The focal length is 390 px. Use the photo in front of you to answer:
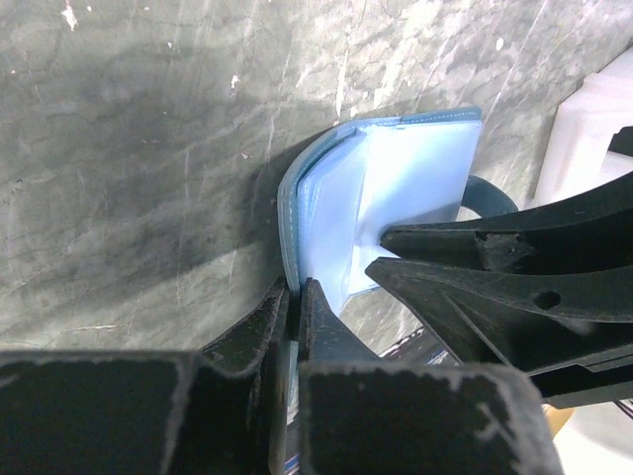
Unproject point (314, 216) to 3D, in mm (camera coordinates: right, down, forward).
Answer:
(-1, -9, 141)

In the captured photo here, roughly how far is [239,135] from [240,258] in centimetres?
5.3

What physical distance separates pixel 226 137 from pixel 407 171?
0.099 m

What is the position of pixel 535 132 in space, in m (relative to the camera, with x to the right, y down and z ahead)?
(0.173, -0.085, 0.302)

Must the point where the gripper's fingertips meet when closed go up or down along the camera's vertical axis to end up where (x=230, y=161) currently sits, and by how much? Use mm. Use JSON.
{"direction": "up", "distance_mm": 47}

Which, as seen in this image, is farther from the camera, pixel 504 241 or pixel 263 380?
pixel 504 241

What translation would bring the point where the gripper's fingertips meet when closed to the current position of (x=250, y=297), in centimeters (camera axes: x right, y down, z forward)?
(-3.1, 0.8, 3.1)

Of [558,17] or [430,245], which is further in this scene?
[558,17]

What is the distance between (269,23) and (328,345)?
103mm

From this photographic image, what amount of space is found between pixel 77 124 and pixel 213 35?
4.6 centimetres

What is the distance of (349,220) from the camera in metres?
0.183

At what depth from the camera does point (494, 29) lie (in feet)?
0.669

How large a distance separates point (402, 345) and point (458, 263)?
0.154 metres

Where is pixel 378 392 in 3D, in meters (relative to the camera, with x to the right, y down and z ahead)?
(0.005, 0.013, 0.032)

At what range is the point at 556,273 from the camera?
178 mm

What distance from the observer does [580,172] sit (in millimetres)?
303

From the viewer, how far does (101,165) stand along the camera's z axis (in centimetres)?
11.2

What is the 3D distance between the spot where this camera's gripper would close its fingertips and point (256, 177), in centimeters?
4.9

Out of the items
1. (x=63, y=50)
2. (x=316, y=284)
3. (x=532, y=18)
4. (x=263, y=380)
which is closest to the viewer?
(x=263, y=380)

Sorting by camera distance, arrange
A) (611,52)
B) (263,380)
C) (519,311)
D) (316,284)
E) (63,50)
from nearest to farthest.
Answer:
1. (263,380)
2. (63,50)
3. (316,284)
4. (519,311)
5. (611,52)

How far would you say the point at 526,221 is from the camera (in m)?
0.174

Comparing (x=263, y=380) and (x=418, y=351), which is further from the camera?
(x=418, y=351)

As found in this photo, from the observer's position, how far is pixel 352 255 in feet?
0.669

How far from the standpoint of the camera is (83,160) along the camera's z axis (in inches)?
4.27

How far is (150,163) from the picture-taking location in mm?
121

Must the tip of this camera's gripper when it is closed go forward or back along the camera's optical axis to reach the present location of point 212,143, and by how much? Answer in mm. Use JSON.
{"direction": "back", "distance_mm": 18}
